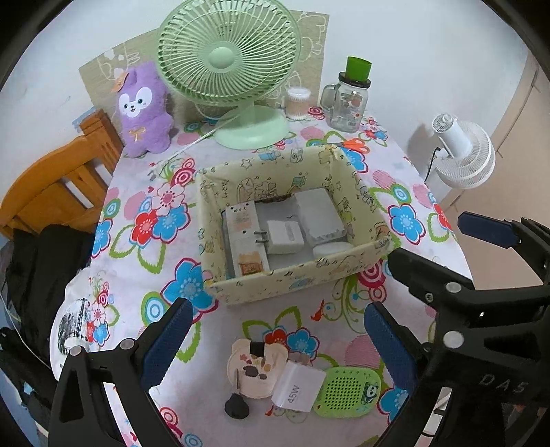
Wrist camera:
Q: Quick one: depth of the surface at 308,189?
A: It's 319 millimetres away.
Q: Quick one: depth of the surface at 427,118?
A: It's 565 millimetres away.
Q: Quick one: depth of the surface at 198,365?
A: It's 224 millimetres away.
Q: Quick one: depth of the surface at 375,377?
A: It's 212 millimetres away.
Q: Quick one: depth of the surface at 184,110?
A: It's 427 millimetres away.
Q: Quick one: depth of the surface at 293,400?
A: It's 183 millimetres away.
